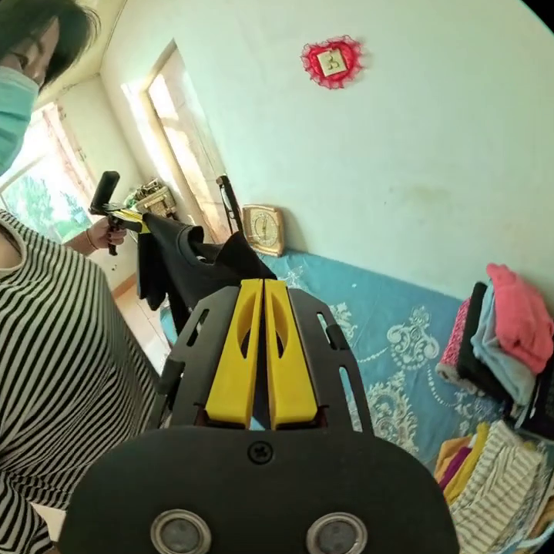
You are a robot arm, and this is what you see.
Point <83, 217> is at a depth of 2.27 m.
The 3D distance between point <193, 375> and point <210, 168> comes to 1.91 m.
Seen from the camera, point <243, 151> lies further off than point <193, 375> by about 1.14 m.
